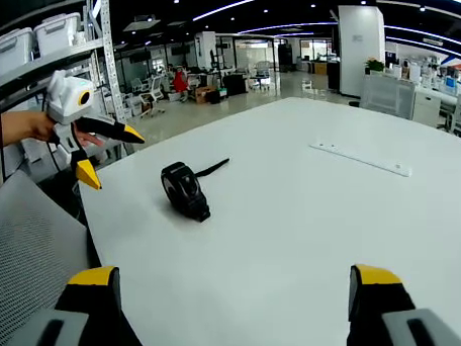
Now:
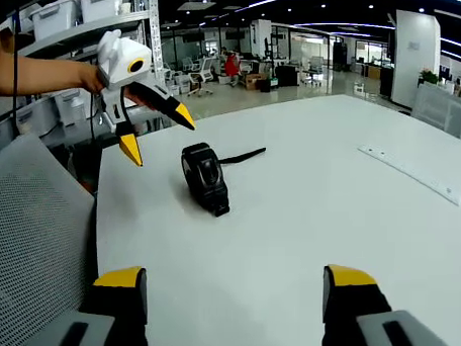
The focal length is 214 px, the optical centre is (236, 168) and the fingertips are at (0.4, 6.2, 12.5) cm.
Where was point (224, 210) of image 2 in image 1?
[206, 215]
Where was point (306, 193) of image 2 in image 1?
[272, 192]
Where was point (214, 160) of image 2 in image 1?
[192, 175]
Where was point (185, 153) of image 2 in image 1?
[165, 173]
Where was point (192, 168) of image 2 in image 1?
[174, 184]
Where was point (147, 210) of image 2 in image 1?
[139, 228]
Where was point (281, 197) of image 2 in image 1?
[251, 198]
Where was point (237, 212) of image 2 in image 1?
[216, 219]
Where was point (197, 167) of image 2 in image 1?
[179, 183]
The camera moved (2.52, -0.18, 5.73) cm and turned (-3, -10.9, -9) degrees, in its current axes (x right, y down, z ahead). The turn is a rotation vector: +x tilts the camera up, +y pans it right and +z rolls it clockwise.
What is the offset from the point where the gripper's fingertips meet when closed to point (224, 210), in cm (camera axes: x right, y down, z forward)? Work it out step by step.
Same point in image 1: (206, 215)
Lens distortion: small
Without the rotation = (206, 215) rotated by (3, 10.9, 9) degrees = (241, 201)
Shift in x = 241 - 224 = 17 px
Pixels from centre = 241 - 236 = 5 px
Depth = (focal length · move right - pixels from centre · move ahead) / shift = (214 · 2.52 - 5 · 5.73) / 17 = (539.28 - 28.65) / 17 = 510.63 / 17 = 30.0 cm
Right of the camera ≈ -1.8 cm
Down from the camera ≈ 6.0 cm
From the fingertips = (right, down, depth) - fingertips = (-1.8, 6.0, 30.0) - (0.4, 6.2, 12.5) = (-2.2, -0.2, 17.5) cm
Between the fingers? no
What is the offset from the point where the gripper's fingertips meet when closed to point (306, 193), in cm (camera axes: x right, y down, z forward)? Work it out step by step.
Same point in image 1: (272, 192)
Lens distortion: small
Without the rotation = (272, 192) rotated by (3, 10.9, 9) degrees = (312, 191)
Shift in x = 312 - 306 = 6 px, too small to triangulate
Depth ≈ 33.8 cm
Right of the camera ≈ 11.6 cm
Down from the camera ≈ 4.2 cm
From the fingertips = (right, down, depth) - fingertips = (11.6, 4.2, 33.8) - (0.4, 6.2, 12.5) = (11.2, -2.0, 21.3) cm
Between the fingers? no
